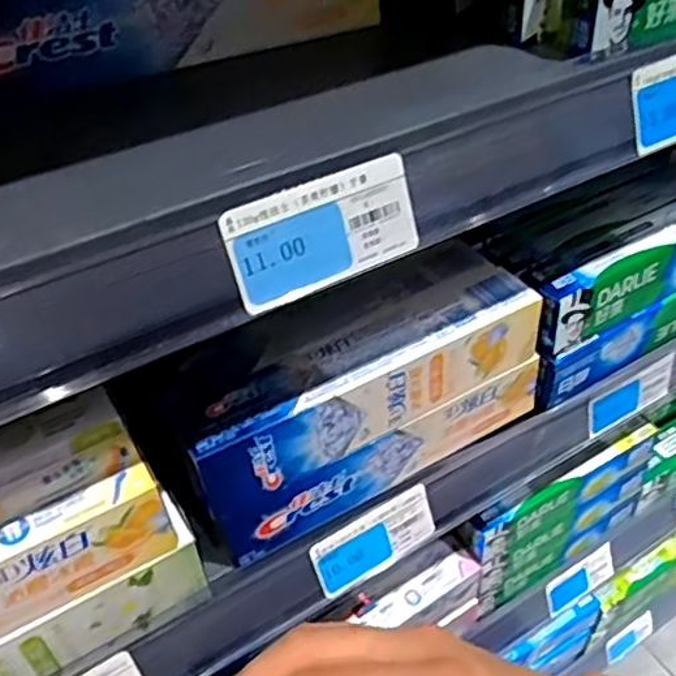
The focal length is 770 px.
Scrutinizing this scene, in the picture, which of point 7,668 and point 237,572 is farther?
point 237,572

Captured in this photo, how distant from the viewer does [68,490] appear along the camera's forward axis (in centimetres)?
34.6

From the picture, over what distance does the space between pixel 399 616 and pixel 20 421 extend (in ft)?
1.062

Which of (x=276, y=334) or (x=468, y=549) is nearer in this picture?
(x=276, y=334)

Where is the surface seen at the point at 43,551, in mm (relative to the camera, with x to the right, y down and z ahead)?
(-124, 91, 332)

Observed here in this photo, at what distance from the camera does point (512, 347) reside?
45.2 cm

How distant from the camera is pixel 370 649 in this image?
0.985 feet

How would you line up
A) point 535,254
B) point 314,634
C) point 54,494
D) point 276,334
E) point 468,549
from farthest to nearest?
point 468,549
point 535,254
point 276,334
point 54,494
point 314,634

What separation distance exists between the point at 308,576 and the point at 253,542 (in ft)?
0.153

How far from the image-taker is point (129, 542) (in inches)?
13.90

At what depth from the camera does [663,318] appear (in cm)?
52.2

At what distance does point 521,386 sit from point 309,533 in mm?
161

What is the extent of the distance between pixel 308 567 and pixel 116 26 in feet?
0.973

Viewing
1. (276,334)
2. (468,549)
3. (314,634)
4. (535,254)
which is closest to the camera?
(314,634)

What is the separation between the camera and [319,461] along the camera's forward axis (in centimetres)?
41.1

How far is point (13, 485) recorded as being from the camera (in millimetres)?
348

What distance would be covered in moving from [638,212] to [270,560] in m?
0.328

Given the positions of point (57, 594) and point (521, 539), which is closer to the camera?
point (57, 594)

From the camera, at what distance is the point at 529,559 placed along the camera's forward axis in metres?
0.633

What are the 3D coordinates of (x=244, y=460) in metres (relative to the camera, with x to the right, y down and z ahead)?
(-0.046, 0.060, 0.381)

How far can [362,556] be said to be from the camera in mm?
455

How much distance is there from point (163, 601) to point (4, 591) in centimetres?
8.2

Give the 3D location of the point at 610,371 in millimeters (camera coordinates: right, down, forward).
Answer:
(187, 23, 515)
